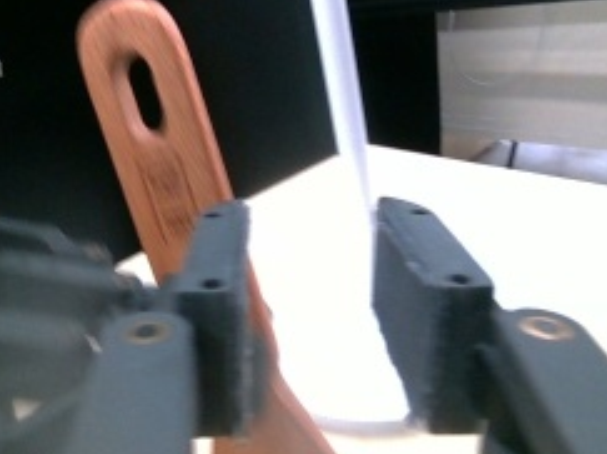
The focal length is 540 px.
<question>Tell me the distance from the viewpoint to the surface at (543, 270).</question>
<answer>16.8 inches</answer>
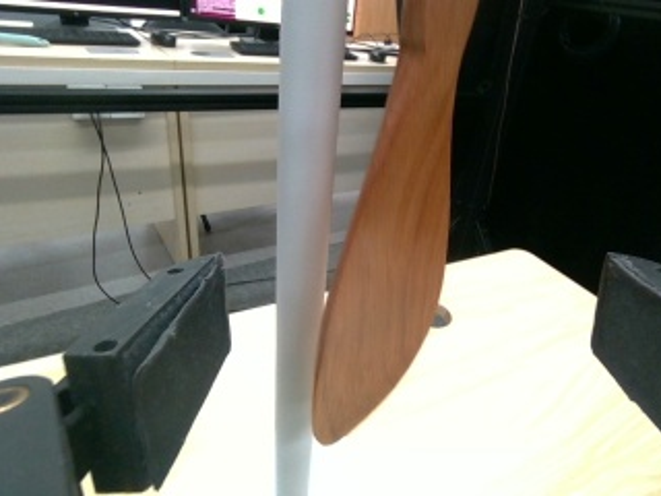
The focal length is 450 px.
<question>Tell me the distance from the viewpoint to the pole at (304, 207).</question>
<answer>5.9 inches</answer>
